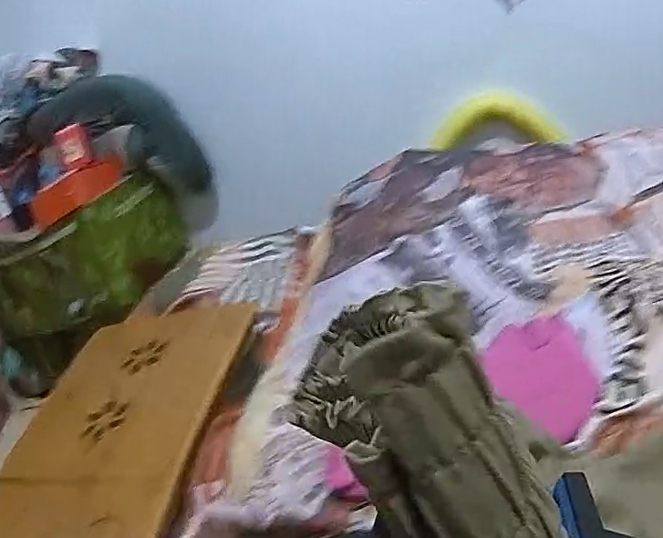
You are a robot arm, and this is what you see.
ok so pixel (47, 419) and pixel (205, 479), which one is further away from the camera in this shot Answer: Pixel (47, 419).
Depth to pixel (50, 305), please. Measure in meters. Answer: 1.51 meters.
In the actual world, pixel (205, 479) is how far from pixel (117, 25) in meters? Answer: 1.52 meters.
What's the camera depth reading for pixel (120, 501) in meters? Answer: 0.54 meters.
Need depth of pixel (81, 46) from the camera. Measure in meters. Answer: 1.63 meters.
How far does the camera sit from pixel (117, 25) in meters? Answer: 1.58 meters.
